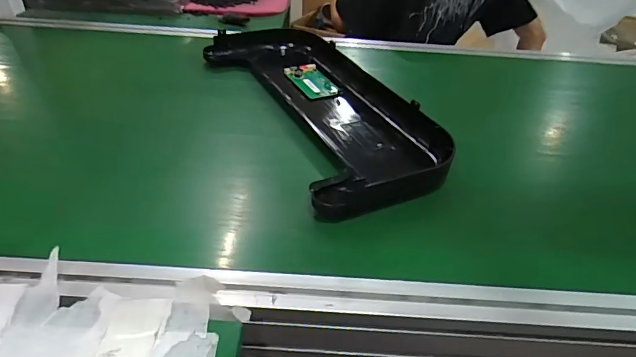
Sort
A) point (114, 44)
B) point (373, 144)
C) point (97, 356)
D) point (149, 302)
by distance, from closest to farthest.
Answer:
point (97, 356), point (149, 302), point (373, 144), point (114, 44)

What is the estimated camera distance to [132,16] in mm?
968

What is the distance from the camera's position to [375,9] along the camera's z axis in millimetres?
1101

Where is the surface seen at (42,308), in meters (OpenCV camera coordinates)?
(-0.226, 0.107, 0.362)

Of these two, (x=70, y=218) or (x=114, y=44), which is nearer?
(x=114, y=44)

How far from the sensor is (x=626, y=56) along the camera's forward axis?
1.436 metres

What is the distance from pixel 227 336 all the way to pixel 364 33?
94.4 centimetres

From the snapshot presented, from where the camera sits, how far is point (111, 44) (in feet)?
3.225

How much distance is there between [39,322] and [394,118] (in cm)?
49.2

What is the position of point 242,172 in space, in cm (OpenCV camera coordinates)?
(-22.0, -1.9, 128.8)

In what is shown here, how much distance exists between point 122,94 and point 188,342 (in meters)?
0.839

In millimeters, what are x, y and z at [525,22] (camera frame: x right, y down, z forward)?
(601, -452, 1280)

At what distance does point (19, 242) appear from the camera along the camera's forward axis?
1.040 metres

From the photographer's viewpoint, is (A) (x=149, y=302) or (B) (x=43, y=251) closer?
(A) (x=149, y=302)

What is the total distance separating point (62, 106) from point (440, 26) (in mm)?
940

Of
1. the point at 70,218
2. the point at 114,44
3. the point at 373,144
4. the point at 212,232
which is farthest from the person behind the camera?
the point at 212,232

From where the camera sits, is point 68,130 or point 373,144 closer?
point 373,144

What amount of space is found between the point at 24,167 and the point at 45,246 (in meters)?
0.199

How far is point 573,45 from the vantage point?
4.470ft

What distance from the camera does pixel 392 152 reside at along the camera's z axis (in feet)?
2.013

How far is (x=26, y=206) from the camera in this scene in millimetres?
1070

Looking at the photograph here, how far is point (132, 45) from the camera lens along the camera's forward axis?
0.998 metres

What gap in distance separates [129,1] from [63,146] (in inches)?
15.19
